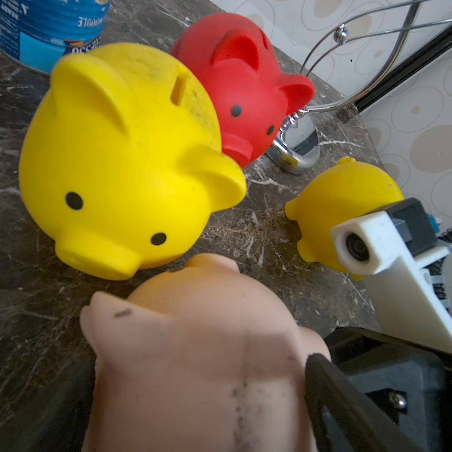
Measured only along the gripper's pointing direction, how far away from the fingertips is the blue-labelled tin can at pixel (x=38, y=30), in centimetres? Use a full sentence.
Along the tool axis, the blue-labelled tin can at pixel (x=38, y=30) sits beyond the tool tip by 14.2cm.

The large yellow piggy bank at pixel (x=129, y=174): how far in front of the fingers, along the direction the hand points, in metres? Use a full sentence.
Looking down the gripper's axis, the fingertips are behind the large yellow piggy bank at pixel (x=129, y=174) by 0.036m.

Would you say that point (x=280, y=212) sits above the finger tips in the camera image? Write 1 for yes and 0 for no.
1.

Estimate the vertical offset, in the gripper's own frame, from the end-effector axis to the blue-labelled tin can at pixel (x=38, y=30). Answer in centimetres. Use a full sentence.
In the gripper frame, the vertical correction needed to align with the blue-labelled tin can at pixel (x=38, y=30) is 12.0cm up.

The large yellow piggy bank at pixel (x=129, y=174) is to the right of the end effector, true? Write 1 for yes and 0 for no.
0

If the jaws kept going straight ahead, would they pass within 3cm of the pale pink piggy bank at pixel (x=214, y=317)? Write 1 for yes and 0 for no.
1

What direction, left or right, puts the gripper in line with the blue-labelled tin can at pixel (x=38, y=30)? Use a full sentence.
From the hand's current position, the blue-labelled tin can at pixel (x=38, y=30) is to the left.

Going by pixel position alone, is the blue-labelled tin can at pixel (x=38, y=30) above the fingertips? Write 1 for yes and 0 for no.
1.

